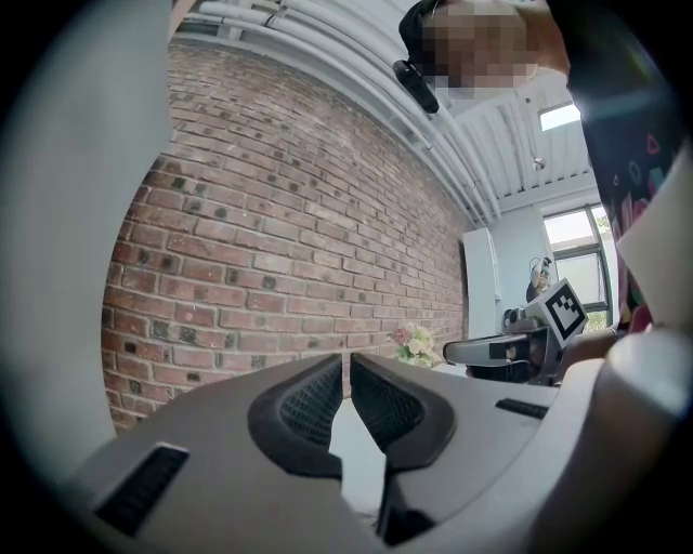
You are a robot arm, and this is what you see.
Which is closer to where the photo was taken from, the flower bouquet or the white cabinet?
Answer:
The flower bouquet, it seems.
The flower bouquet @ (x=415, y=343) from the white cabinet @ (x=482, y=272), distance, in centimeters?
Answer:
They're about 144.3 centimeters apart.
